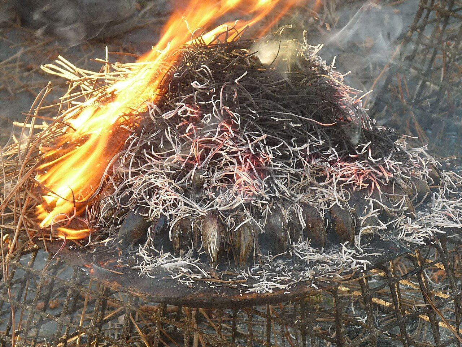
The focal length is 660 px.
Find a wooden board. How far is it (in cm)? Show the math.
Location: (205, 287)
Endpoints: (49, 251), (404, 253)
Span in pixels = √((404 - 49)² + (253 - 251)²) = 355 px
Physical span ≈ 34.5 cm
Distance from the camera = focal length × physical span / span in pixels = 660 × 34.5 / 355 = 64.1 cm
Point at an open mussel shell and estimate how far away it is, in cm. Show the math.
Location: (213, 237)
Endpoints: (212, 211), (214, 266)
Span in pixels = √((214 - 212)² + (266 - 211)²) = 55 px
Physical span ≈ 5.5 cm
Distance from the camera = focal length × physical span / span in pixels = 660 × 5.5 / 55 = 66.0 cm
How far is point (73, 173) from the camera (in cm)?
77.5
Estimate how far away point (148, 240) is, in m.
0.705
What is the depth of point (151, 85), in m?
0.818
